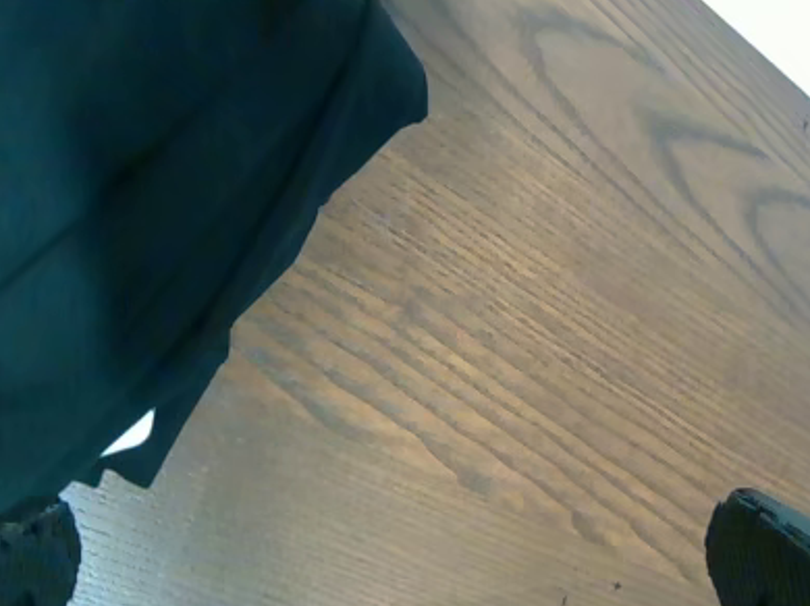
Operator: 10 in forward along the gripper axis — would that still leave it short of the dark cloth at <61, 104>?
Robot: No.
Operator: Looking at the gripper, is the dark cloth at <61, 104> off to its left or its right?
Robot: left
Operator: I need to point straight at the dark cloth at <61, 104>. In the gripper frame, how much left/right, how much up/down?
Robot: 3.8 in left, 1.4 in up.
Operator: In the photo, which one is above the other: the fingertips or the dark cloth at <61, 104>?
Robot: The dark cloth at <61, 104>.
